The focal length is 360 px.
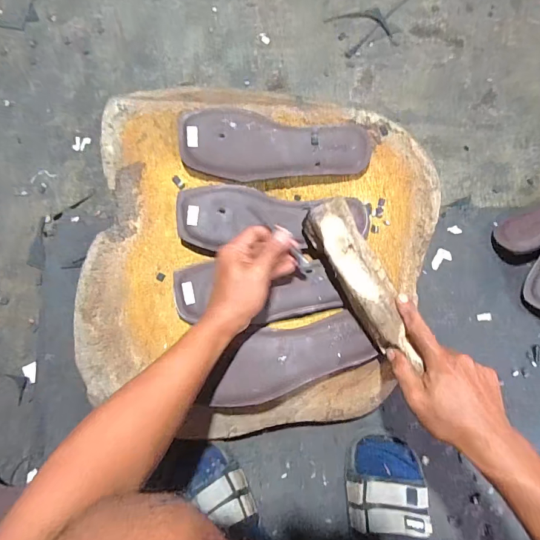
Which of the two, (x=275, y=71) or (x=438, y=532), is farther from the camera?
(x=275, y=71)

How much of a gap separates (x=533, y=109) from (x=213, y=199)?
56.1 centimetres

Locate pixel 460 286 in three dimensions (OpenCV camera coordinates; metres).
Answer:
(0.297, 0.026, 0.552)

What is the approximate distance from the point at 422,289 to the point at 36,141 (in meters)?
0.652

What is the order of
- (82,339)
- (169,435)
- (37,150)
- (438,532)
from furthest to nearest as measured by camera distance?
(37,150) → (438,532) → (82,339) → (169,435)

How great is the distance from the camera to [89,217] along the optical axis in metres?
0.567

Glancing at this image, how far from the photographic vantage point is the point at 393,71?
61.1 cm

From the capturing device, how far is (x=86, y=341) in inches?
17.87

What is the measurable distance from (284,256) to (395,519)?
355mm

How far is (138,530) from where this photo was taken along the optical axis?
14.5cm

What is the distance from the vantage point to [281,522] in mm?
495

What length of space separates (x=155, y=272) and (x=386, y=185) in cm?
33.6

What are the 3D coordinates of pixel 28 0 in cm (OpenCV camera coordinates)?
(-39.8, -44.4, 62.6)

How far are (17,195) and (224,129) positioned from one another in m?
0.352

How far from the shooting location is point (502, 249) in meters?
0.556

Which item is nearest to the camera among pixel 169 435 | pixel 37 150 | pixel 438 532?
pixel 169 435

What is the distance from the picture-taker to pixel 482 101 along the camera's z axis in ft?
1.980

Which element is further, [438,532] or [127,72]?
[127,72]

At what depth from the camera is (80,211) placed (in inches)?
22.36

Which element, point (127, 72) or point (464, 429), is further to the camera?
point (127, 72)

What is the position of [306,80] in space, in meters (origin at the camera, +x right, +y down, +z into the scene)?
(0.061, -0.316, 0.612)

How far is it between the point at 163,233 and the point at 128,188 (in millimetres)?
72

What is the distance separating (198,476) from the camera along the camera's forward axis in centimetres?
46.7
